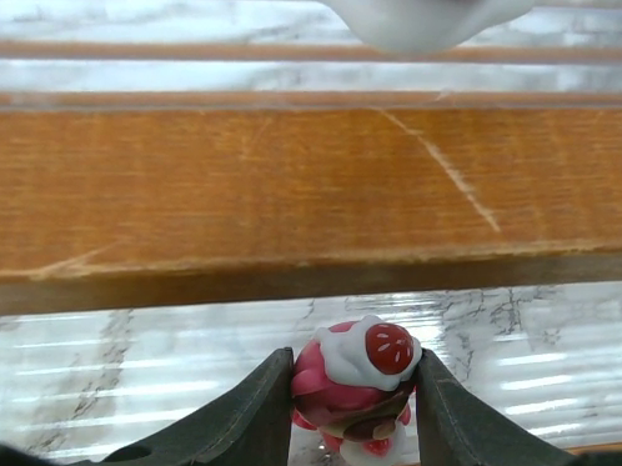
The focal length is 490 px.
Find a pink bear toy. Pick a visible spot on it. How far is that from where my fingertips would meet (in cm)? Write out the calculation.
Where the fingertips would meet: pixel (355, 362), depth ≈ 14.9 cm
Pink bear toy: pixel (352, 385), depth ≈ 12.4 cm
Ahead = object depth - fingertip depth = 12.4 - 14.9 = -2.5 cm
Right of the fingertips ≈ 0.0 cm
Down from the fingertips ≈ 0.3 cm
Straight-line distance = √(ahead² + right² + down²) = √((-2.5)² + 0.0² + 0.3²) = 2.5 cm
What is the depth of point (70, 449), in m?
0.183
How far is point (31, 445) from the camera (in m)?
0.182
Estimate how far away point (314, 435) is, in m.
0.193
